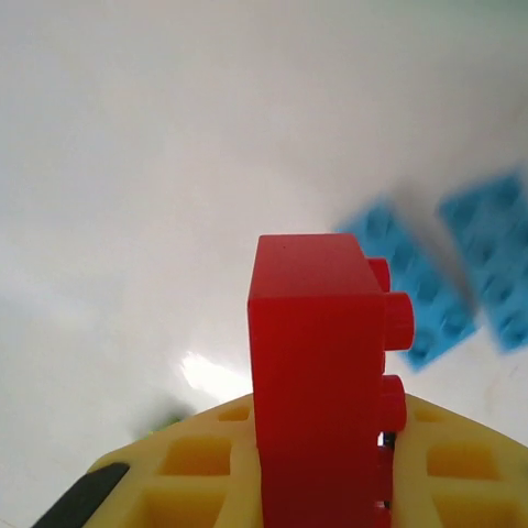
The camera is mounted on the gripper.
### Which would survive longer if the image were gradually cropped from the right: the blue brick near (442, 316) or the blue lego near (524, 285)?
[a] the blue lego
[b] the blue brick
b

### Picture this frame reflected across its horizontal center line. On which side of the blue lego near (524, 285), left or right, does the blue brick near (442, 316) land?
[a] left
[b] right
a

